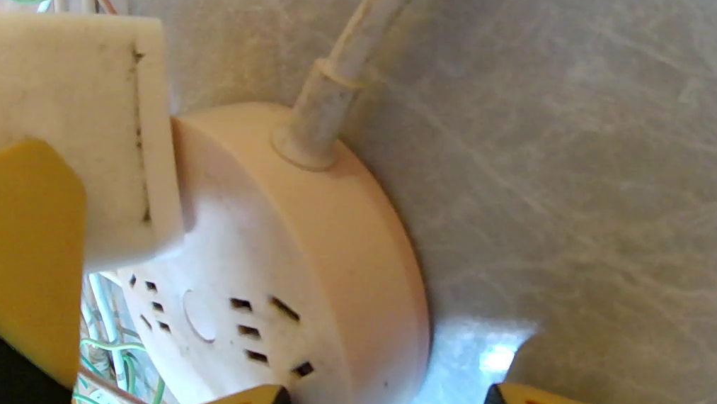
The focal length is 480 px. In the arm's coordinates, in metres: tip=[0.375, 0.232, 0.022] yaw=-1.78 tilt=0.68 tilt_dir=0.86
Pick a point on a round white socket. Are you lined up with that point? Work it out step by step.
Round white socket: at (314, 262)
Where the gripper would land if it went straight down: (387, 392)
Offset right in the picture ≈ -0.008 m
Offset up in the picture ≈ 0.032 m
Picture right, in the arm's axes = (cos(yaw), sin(yaw)) = (cos(-1.78), sin(-1.78)) = (-0.208, -0.978)
Picture up, in the arm's axes = (-sin(yaw), cos(yaw)) = (0.978, -0.208)
Move = offset right × picture right + offset up × picture up = -0.008 × (-0.208, -0.978) + 0.032 × (0.978, -0.208) = (0.033, 0.001) m
Goal = tip + move = (0.375, 0.232) + (0.033, 0.001) = (0.408, 0.233) m
Length of the move = √(0.033² + 0.001²) = 0.033 m
Lined up (within 0.02 m)? 0.033 ≥ 0.02, so no
